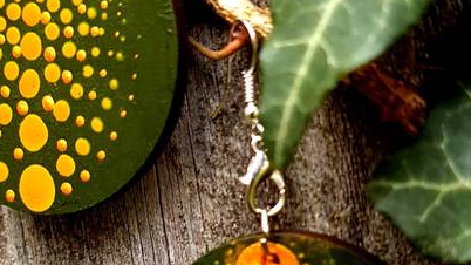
- the silver ear wire hook located at 258,147 camera range: 0.18m
- sensor-to-painted wooden pendant located at 52,49 distance: 0.18m
- range offset point 35,29 behind point 281,92: 0.03m
- distance from point 281,92 to the silver ear wire hook located at 258,147: 0.03m
- the painted wooden pendant located at 52,49 to point 97,231 dist: 0.03m
- point-to-point distance point 239,38–point 35,29: 0.03m
